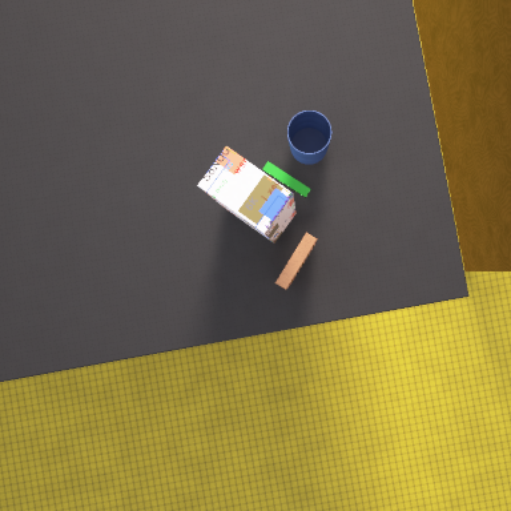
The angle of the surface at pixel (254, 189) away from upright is 90 deg.
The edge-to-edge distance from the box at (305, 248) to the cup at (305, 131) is 99 millimetres.
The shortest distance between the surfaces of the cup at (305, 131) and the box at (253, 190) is 58 millimetres.
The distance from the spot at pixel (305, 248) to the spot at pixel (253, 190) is 99 millimetres.
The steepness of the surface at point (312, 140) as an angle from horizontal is 0 deg.
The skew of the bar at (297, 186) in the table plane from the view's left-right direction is 33 deg.
